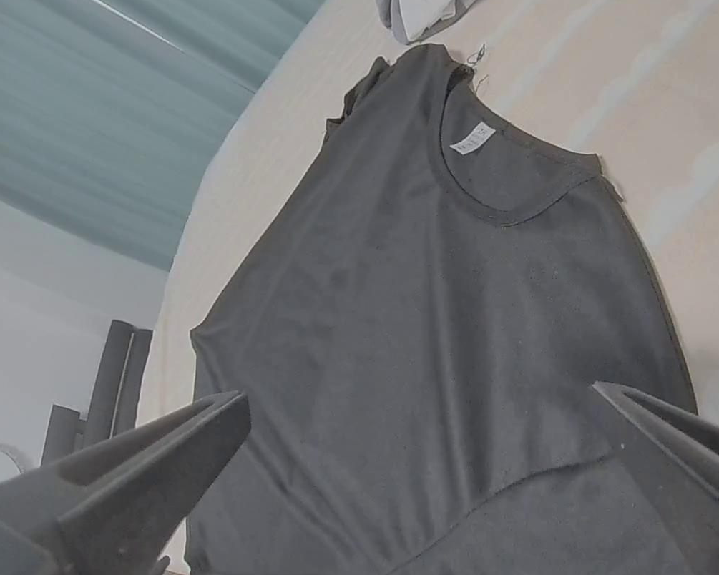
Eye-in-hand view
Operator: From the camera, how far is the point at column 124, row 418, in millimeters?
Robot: ~2025 millimeters
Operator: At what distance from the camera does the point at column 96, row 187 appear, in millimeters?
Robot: ~1969 millimeters
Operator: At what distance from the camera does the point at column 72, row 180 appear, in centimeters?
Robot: ~189.6 centimeters
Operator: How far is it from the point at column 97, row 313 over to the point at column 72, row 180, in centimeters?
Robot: ~86.3 centimeters
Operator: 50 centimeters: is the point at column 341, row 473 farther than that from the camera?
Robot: no
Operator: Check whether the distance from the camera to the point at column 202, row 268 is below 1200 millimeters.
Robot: yes
